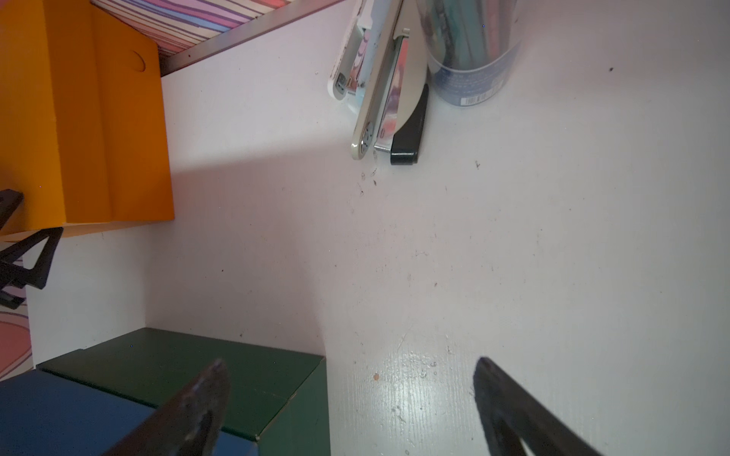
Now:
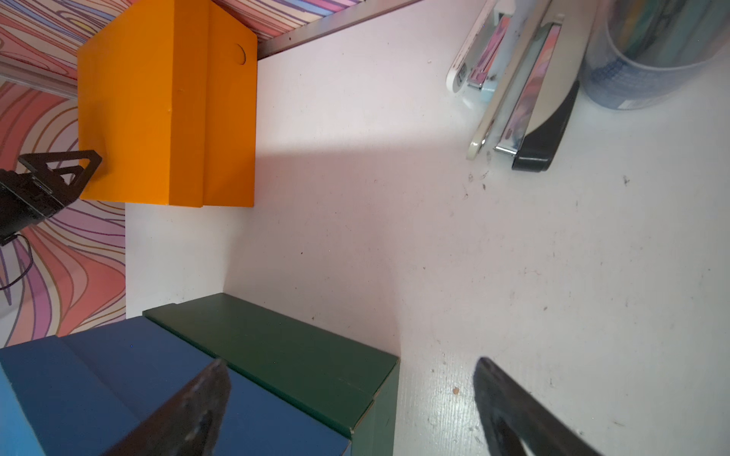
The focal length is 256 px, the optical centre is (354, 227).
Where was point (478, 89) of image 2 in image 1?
[354, 95]
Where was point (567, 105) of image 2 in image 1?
[422, 105]
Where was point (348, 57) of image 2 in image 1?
[244, 72]
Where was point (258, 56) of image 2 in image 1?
[161, 71]
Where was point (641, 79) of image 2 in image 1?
[457, 80]
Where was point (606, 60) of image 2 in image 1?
[437, 67]
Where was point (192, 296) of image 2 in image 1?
[111, 337]
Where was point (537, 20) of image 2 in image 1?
[389, 34]
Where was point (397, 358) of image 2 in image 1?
[322, 357]
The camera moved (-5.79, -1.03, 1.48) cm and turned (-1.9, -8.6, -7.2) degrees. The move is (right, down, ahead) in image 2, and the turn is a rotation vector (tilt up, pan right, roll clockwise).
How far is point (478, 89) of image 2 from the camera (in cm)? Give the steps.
In image 1: (354, 95)
Lens distortion: small, but non-square pixels can throw off triangulation
Depth by eye: about 23.8 cm
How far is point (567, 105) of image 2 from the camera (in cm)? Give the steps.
In image 1: (422, 105)
Lens distortion: small, but non-square pixels can throw off triangulation
Depth by eye: about 19.4 cm
